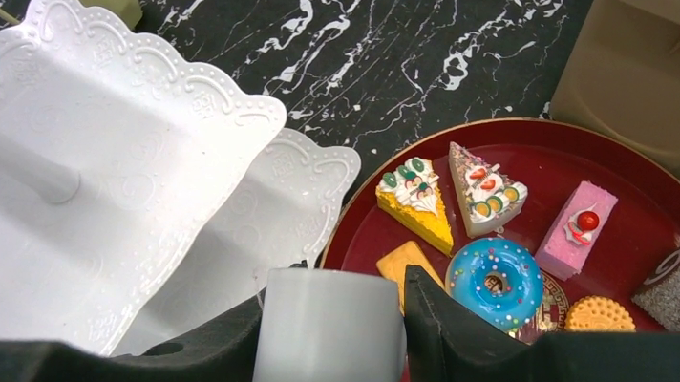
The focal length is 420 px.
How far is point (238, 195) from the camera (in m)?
0.358
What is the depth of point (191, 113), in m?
0.230
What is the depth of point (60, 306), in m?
0.204
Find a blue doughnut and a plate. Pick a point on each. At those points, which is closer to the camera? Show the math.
Blue doughnut: pixel (495, 258), depth ≈ 29.1 cm
Plate: pixel (90, 95), depth ≈ 24.1 cm
Depths: 24.1 < 29.1
Answer: plate
